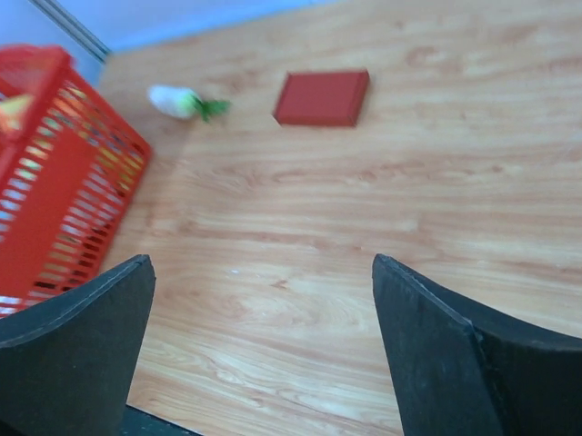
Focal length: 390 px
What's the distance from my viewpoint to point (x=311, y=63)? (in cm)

I'd estimate 64.2 cm.

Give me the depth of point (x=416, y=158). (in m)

That's 0.507 m.

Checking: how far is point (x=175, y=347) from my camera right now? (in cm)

I'd say 54.4 cm.

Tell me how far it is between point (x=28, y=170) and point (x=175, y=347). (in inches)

Around 12.5 in.

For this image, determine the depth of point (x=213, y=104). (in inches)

26.3 in.

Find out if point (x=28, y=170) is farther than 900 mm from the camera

nope

